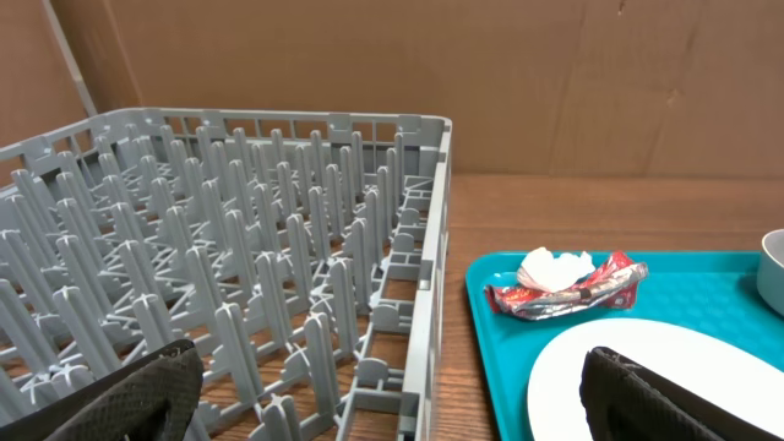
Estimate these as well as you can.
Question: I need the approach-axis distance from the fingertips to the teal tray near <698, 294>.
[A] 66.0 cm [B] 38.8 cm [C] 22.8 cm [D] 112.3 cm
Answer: C

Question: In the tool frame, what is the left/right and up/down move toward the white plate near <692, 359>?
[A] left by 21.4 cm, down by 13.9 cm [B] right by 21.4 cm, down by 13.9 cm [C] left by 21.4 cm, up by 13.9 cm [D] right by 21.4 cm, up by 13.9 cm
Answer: B

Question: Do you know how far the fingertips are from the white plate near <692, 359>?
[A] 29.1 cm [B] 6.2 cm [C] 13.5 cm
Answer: A

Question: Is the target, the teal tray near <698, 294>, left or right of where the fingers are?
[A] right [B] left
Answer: A

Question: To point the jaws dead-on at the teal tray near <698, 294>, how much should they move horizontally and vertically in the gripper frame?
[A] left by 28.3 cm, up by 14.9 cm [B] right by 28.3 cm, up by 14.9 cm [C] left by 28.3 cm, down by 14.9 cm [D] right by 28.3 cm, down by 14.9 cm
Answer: D

